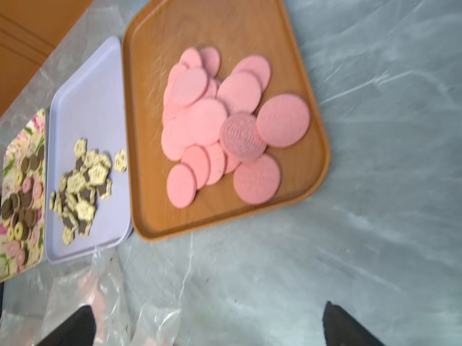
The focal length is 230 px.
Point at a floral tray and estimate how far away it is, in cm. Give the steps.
Pixel: (23, 175)
Endpoints: (19, 273), (28, 122)
Apparent span = √((28 − 19)² + (273 − 122)²) = 151 px
Real span ≈ 30.0 cm
Depth = focal length × real span / apparent span = 230 × 30.0 / 151 = 45.7 cm
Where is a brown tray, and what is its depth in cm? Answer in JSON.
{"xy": [231, 16], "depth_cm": 25.6}
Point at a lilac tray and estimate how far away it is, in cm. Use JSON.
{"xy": [88, 101], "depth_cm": 40.5}
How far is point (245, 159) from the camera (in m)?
0.203
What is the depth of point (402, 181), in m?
0.155
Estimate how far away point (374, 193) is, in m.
0.163
